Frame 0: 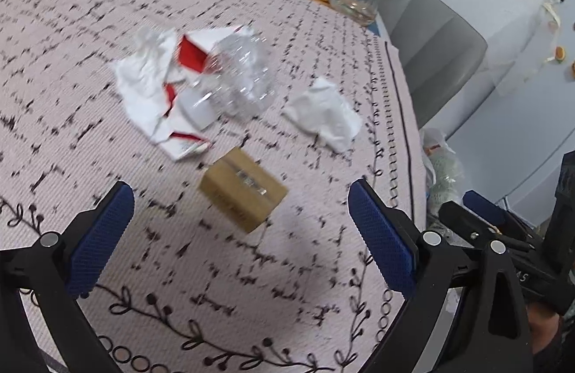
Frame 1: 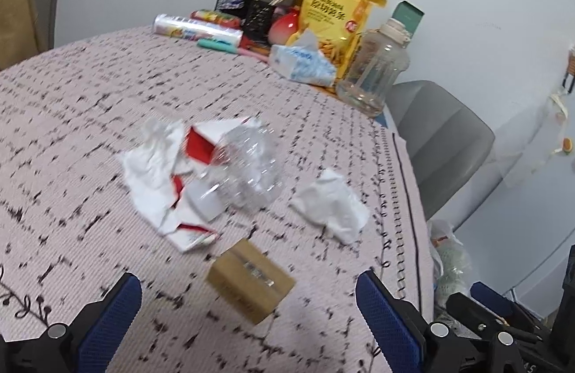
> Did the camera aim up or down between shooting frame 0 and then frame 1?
Up.
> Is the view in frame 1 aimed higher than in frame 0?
Yes.
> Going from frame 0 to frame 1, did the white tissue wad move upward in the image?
No.
